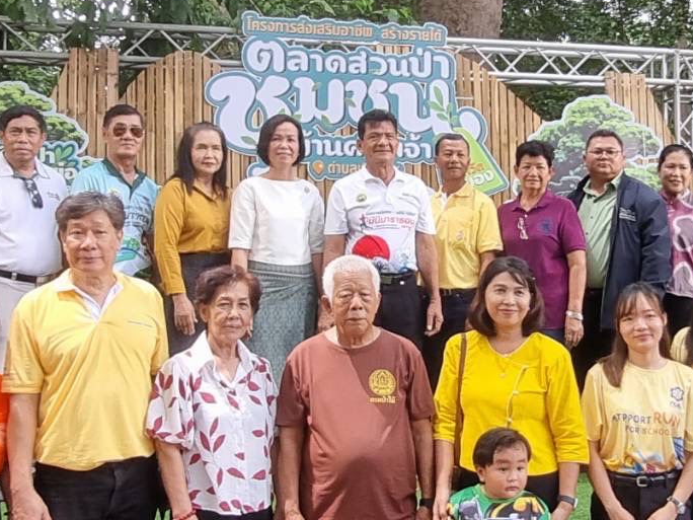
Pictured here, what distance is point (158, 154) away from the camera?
21.5ft

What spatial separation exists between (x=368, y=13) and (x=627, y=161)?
3034mm

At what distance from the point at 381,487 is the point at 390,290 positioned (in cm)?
115

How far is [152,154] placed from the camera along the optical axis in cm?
654

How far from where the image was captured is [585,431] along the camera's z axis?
3.21 meters

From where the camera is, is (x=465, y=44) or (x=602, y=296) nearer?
(x=602, y=296)

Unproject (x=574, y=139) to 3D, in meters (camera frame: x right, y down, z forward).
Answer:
(1.51, -0.79, 6.75)

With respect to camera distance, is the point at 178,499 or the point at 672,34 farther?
the point at 672,34

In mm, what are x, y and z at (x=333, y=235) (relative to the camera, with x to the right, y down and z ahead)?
(-44, -100, 4300)

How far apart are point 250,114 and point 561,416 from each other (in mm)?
3758

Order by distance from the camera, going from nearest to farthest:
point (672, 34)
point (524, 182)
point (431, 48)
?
1. point (524, 182)
2. point (431, 48)
3. point (672, 34)

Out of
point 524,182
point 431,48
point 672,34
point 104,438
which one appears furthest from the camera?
point 672,34

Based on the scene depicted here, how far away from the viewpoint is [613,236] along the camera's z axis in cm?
440

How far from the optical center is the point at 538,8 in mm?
12746

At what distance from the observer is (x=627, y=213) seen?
4.38m

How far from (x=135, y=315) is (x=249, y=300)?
0.35 m

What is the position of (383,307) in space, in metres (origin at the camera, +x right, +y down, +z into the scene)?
(0.15, 0.19, 4.19)

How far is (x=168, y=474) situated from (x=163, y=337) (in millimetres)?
438

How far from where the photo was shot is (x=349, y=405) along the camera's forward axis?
10.6 feet

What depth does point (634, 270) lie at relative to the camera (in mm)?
4374

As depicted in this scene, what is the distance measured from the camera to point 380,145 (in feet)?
14.1

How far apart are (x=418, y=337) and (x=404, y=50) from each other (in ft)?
9.25

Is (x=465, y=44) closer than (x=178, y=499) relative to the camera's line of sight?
No
